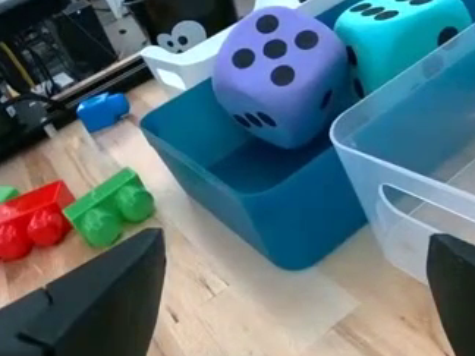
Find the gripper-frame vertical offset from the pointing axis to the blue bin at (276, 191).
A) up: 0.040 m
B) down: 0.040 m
B)
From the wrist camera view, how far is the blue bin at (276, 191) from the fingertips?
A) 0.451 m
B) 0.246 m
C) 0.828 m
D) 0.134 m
D)
